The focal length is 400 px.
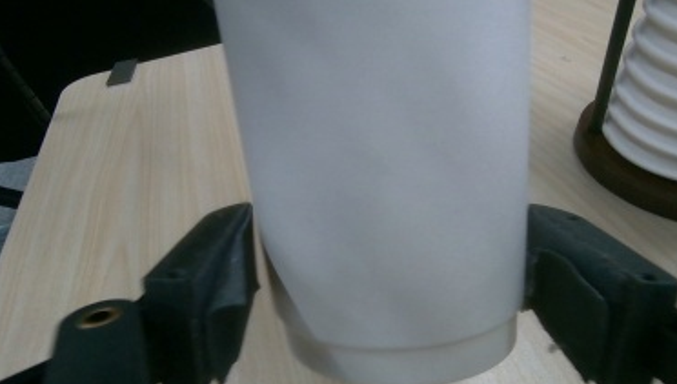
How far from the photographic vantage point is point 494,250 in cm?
7.3

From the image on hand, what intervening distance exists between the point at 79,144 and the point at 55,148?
0.80 inches

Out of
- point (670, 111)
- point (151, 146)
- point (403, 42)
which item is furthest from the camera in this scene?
point (151, 146)

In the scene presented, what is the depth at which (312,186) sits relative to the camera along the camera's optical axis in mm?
69

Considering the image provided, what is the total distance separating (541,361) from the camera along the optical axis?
0.143m

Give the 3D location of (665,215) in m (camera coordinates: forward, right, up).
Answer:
(0.177, 0.151, -0.011)

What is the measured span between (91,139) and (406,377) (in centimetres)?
33.3

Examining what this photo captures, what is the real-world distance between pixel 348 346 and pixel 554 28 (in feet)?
1.140

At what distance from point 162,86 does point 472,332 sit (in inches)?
14.42

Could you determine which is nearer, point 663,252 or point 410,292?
point 410,292

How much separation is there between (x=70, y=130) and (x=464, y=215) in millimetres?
370

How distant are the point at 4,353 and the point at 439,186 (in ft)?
0.744

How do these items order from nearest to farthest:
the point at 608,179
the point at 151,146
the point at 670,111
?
the point at 670,111 → the point at 608,179 → the point at 151,146

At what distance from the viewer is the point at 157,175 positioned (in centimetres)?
26.9

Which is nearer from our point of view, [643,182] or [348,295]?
[348,295]

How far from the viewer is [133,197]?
10.14 inches

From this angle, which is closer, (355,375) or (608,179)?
(355,375)

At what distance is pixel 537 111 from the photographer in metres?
0.249

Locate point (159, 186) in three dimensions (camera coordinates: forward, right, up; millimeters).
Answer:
(260, -116, 3)

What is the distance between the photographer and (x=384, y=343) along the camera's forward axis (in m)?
0.073

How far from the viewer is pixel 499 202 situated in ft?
0.232

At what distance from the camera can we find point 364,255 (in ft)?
0.228

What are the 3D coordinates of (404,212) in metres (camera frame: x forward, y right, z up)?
(0.067, 0.011, -0.003)
